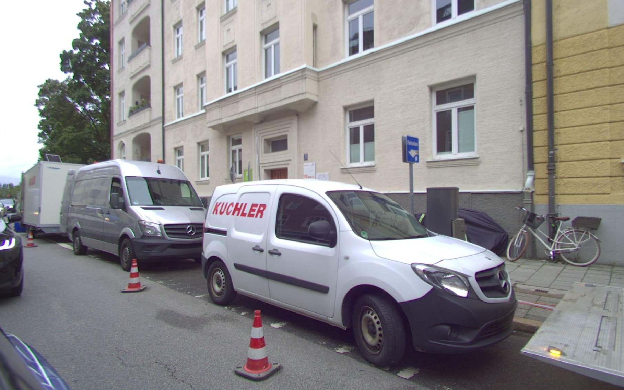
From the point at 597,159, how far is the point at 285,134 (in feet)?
31.1

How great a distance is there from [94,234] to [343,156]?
7510 millimetres

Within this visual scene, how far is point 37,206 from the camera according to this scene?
12192 millimetres

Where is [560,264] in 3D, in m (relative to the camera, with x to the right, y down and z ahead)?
(5.00, 1.37, 6.96)

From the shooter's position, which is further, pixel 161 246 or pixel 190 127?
pixel 190 127

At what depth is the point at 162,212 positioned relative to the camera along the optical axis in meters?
7.39

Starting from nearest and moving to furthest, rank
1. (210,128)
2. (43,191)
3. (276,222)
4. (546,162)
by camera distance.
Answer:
(276,222) → (546,162) → (43,191) → (210,128)

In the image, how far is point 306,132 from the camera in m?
12.6

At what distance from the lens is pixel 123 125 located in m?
26.0

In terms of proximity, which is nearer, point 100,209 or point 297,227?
point 297,227

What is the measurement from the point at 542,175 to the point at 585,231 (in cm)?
137

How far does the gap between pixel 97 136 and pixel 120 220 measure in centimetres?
4395

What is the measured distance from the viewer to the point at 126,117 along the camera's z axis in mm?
25729

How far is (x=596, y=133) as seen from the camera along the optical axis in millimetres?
6932

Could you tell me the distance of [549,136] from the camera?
748cm

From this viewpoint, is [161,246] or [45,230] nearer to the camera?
[161,246]

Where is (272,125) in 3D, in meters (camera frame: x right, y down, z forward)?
(-1.62, -2.75, 13.84)

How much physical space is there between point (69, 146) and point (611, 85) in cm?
4258

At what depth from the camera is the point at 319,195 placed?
12.4 ft

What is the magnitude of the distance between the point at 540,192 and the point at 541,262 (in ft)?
4.92

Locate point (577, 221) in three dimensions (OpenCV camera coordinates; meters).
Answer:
(5.31, 0.51, 6.89)

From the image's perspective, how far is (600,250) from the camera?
22.5 feet

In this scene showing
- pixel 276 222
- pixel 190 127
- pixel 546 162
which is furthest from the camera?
pixel 190 127
